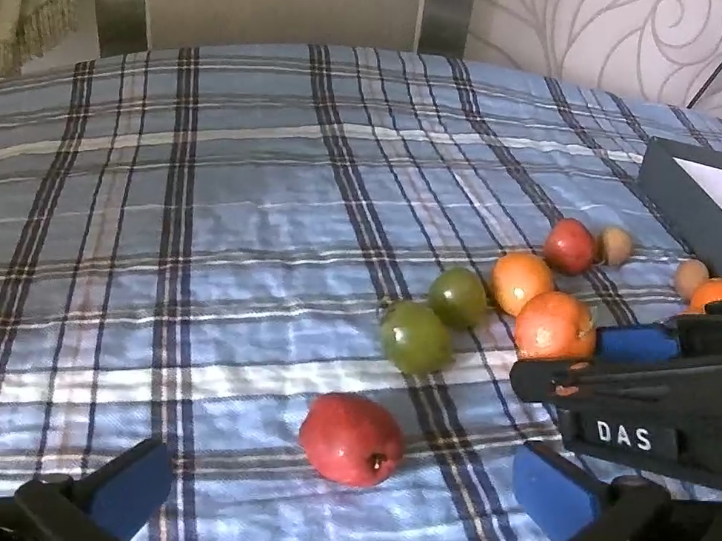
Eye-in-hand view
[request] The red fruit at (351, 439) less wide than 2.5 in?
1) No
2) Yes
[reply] 2) Yes
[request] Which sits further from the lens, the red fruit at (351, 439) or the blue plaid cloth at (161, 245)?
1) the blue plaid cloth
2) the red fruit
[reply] 1) the blue plaid cloth
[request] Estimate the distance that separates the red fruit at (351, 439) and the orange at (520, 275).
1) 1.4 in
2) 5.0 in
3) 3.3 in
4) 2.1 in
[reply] 2) 5.0 in
